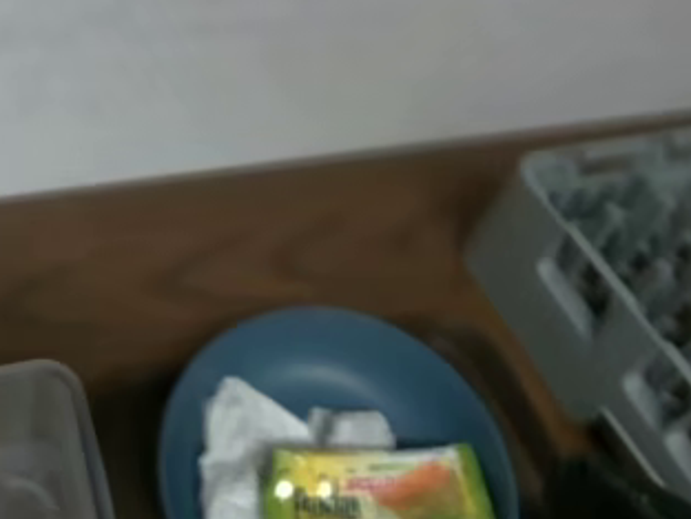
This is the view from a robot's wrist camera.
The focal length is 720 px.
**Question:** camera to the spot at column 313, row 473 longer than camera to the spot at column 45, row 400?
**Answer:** yes

